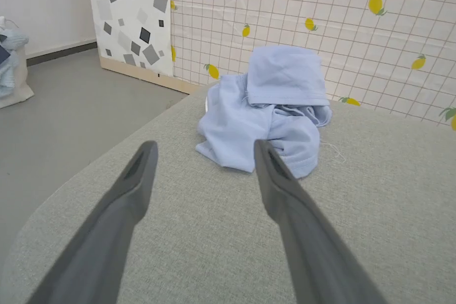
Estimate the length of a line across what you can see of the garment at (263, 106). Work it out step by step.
Real size ≈ 19.2 cm
Edges: (207, 94), (328, 122)
Apparent size = sqrt((328 - 207)^2 + (122 - 94)^2) = 124 px
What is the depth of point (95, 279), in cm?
5.8
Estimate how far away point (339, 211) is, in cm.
24.3
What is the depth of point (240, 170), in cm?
29.2
